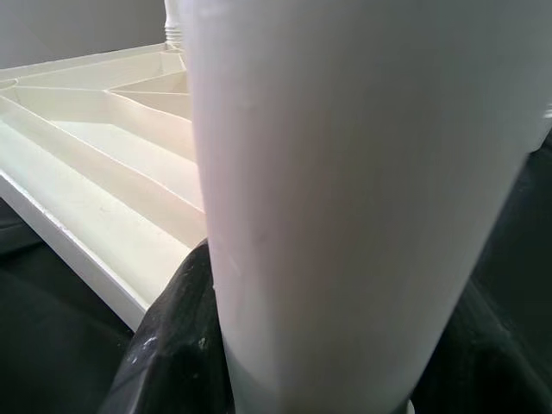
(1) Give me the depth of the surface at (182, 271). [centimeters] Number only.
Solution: 6.8
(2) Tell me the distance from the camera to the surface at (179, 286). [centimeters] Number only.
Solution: 6.4
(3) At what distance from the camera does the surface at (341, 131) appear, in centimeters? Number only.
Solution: 4.9
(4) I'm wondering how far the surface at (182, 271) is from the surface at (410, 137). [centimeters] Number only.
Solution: 4.7
